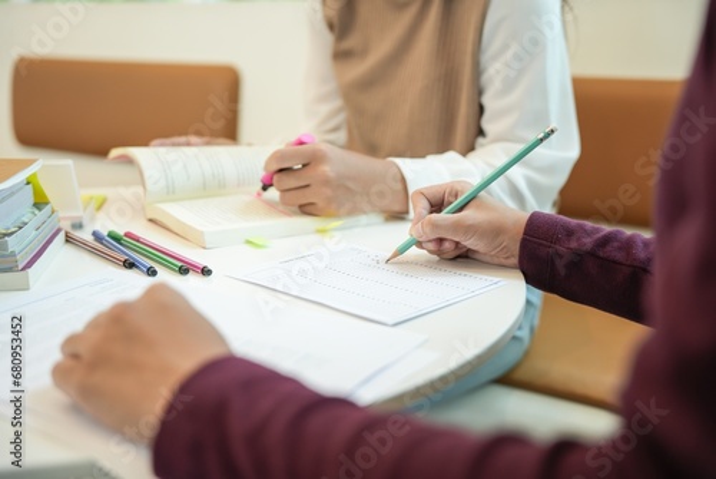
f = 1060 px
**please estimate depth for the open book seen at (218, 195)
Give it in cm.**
about 119.5 centimetres

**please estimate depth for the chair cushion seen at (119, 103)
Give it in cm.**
about 210.4 centimetres

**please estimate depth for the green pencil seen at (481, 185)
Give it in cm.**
about 97.8 centimetres

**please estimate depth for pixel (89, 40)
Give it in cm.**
about 225.9 centimetres

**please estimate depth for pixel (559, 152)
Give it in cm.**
about 122.1 centimetres

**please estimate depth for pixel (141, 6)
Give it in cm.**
about 215.7 centimetres

